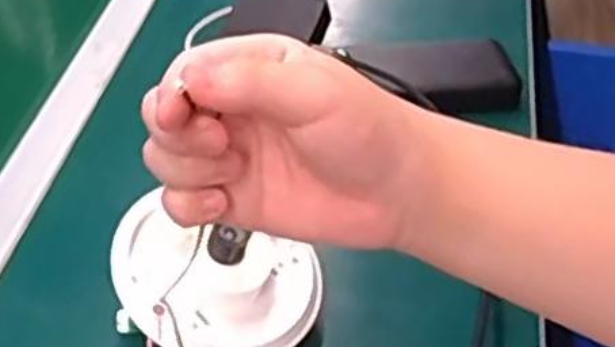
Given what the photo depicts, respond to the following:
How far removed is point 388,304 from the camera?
0.569 m

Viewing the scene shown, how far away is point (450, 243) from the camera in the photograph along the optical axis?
16.25 inches

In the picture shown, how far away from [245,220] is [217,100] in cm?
7.5

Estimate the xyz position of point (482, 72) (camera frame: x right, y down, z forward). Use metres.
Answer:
(0.136, -0.080, 0.727)

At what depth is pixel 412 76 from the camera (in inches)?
28.06

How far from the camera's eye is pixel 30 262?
0.587m

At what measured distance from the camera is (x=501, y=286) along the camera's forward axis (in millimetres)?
429

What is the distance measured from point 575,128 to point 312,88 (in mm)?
817

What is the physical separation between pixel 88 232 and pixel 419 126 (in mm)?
303

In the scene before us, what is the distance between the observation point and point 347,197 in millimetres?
401

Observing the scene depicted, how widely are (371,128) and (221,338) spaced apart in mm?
202

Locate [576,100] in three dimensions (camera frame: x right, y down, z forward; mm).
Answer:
(315, -88, 1116)

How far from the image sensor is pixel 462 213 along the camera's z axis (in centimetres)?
40.2

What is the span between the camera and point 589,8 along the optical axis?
1.195 meters

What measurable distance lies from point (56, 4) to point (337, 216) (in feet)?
4.229

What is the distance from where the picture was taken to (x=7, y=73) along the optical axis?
2.202m

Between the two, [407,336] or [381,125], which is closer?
[381,125]

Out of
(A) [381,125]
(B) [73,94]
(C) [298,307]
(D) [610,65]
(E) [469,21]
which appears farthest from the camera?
(D) [610,65]

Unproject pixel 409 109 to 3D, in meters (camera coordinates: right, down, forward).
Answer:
(0.044, -0.029, 0.405)

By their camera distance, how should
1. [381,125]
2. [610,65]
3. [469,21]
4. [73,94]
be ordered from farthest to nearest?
[610,65], [469,21], [73,94], [381,125]

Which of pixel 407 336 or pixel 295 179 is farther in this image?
pixel 407 336

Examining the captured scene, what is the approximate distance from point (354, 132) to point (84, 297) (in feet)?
0.904
